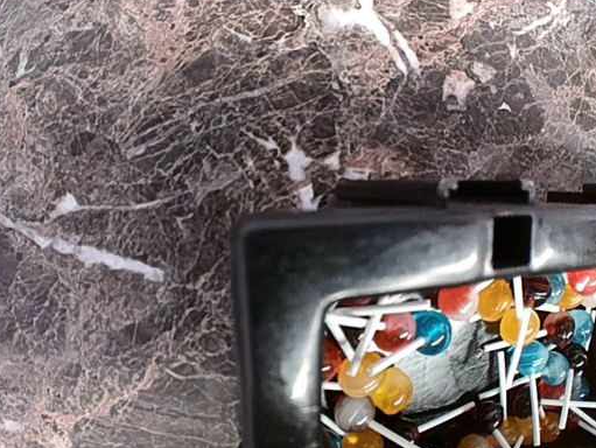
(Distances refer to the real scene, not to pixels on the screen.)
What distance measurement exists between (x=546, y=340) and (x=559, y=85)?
0.11 m

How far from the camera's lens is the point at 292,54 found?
12.6 cm

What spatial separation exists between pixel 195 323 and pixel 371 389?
0.06m

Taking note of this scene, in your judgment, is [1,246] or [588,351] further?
[588,351]

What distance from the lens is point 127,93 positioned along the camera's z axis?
119 mm

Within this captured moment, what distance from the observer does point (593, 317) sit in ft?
0.45

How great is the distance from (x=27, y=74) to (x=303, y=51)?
0.324 ft

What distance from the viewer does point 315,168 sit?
0.13m

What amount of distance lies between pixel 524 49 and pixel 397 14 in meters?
0.06

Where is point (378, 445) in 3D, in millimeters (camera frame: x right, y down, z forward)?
(28, 74, 119)

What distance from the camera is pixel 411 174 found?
5.29 inches

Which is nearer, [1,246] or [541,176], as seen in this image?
[1,246]

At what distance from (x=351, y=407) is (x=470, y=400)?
56mm

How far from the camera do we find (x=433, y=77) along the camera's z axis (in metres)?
0.13

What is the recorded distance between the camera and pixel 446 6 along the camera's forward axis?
0.13 m

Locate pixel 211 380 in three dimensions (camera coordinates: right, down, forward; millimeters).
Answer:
(-30, 55, 131)

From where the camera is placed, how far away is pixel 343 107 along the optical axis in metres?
0.13

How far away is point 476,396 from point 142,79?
0.553ft

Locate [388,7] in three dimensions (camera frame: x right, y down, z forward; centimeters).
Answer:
(3.4, -7.8, 12.8)

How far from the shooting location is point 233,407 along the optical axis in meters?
0.13
